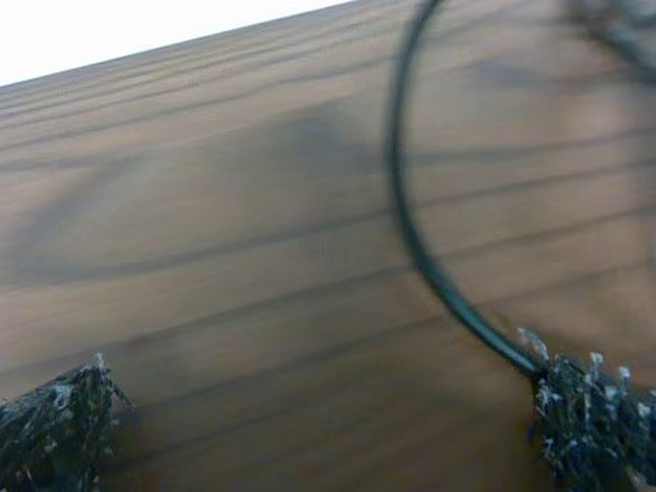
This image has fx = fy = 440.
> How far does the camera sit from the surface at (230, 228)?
around 0.132 m
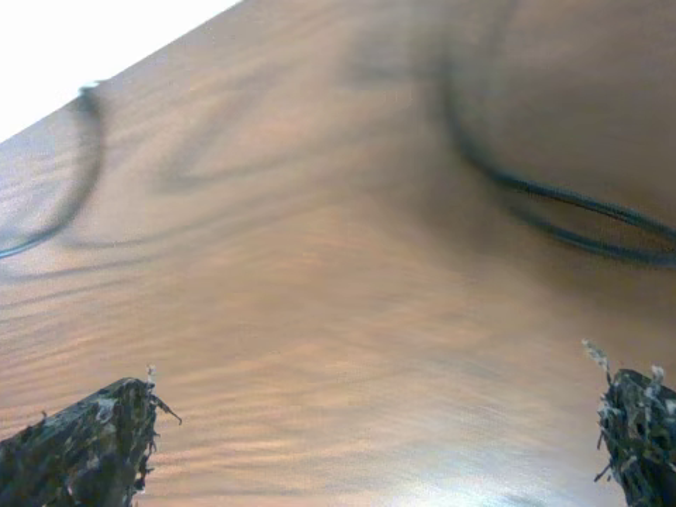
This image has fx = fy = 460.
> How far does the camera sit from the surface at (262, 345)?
around 0.233 m
